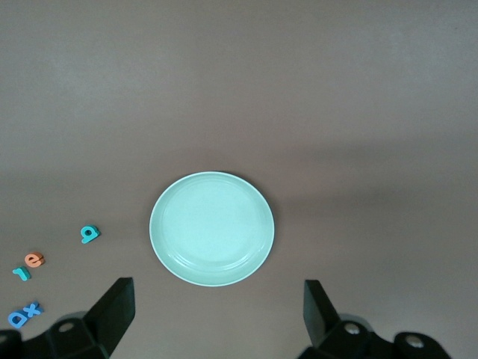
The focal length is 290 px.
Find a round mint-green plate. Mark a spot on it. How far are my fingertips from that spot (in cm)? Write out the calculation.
Where the fingertips would meet: at (221, 286), depth: about 16.4 cm
Round mint-green plate: at (211, 224), depth: about 47.9 cm
Forward = object depth - fingertip depth = 47.9 - 16.4 = 31.5 cm
Right of the fingertips: about -3.7 cm
Down from the fingertips: about 1.2 cm
Straight-line distance = sqrt(forward^2 + right^2 + down^2) = sqrt(31.5^2 + (-3.7)^2 + 1.2^2) = 31.7 cm
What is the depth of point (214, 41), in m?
0.411
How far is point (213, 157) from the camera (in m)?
0.455
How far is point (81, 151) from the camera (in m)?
0.450
